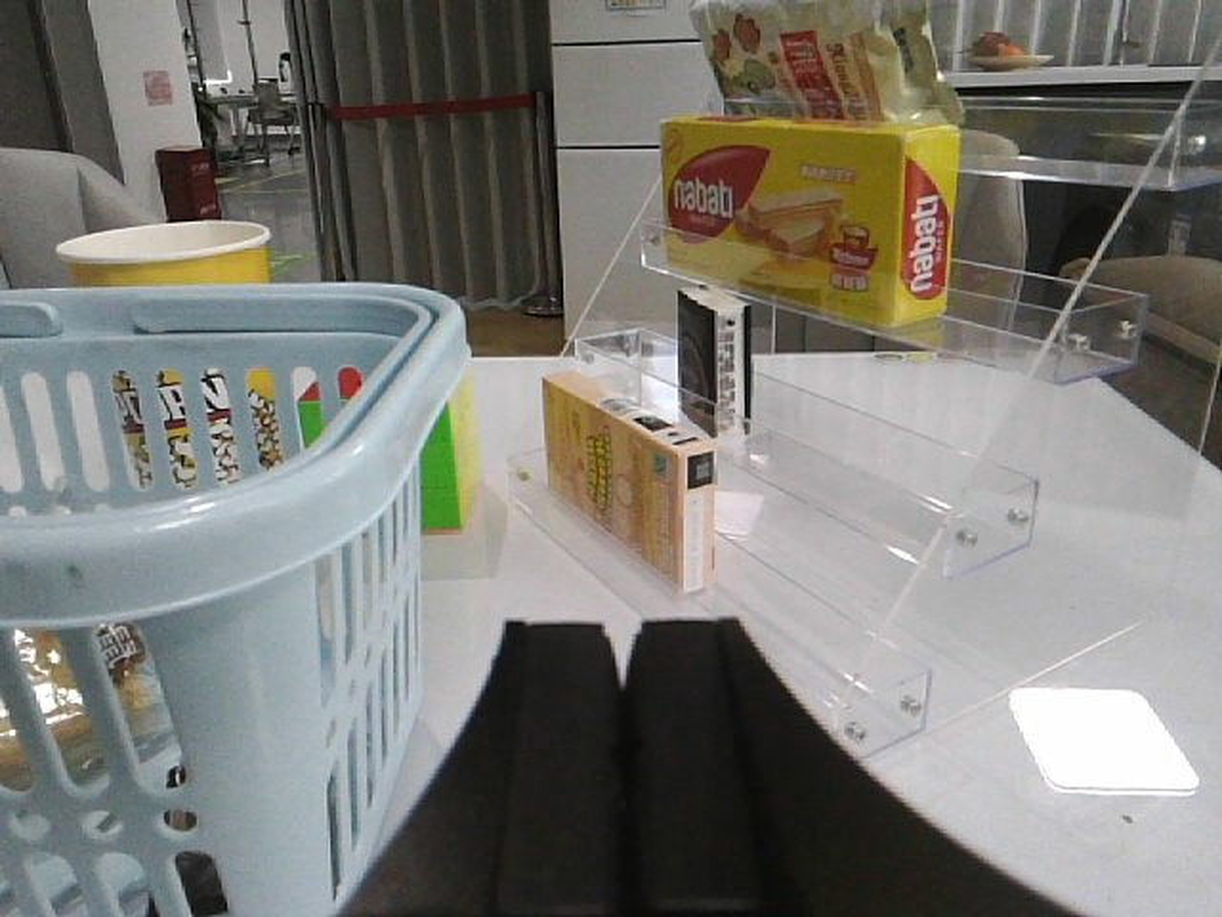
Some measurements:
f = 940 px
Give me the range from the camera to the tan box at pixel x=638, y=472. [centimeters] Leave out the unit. 50.9
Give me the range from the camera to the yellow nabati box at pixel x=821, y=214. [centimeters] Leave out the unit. 47.4
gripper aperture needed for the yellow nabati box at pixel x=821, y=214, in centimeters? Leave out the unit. 9.4
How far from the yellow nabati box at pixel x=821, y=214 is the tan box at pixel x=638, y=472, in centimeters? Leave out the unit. 16.3
